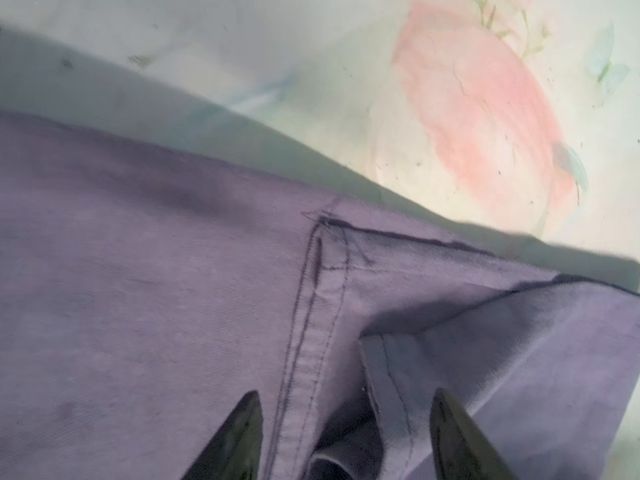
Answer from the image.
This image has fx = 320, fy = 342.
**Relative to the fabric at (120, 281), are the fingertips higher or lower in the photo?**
lower

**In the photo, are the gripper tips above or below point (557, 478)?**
above

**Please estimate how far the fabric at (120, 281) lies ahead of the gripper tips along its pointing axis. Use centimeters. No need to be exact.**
4

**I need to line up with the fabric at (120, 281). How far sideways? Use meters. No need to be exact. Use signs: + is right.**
-0.09

